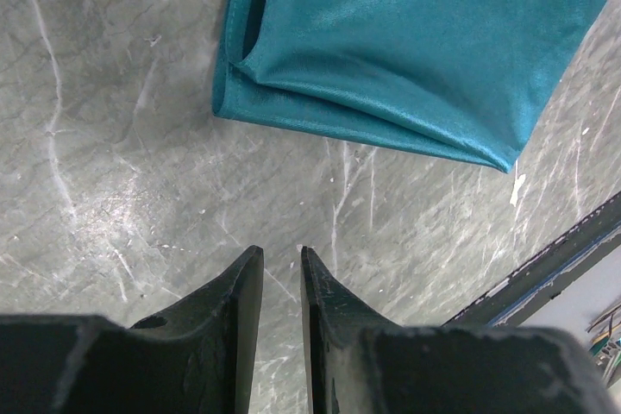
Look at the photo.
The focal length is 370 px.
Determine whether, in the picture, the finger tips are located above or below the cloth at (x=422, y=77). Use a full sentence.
The finger tips appear below the cloth at (x=422, y=77) in the picture.
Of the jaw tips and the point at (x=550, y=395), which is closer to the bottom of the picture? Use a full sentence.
The point at (x=550, y=395) is nearer the bottom of the picture than the jaw tips.
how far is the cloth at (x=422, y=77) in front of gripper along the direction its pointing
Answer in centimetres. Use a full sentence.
Counting only the direction the gripper points, the cloth is ahead of the jaw tips by 11.1cm.
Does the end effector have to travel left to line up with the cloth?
no
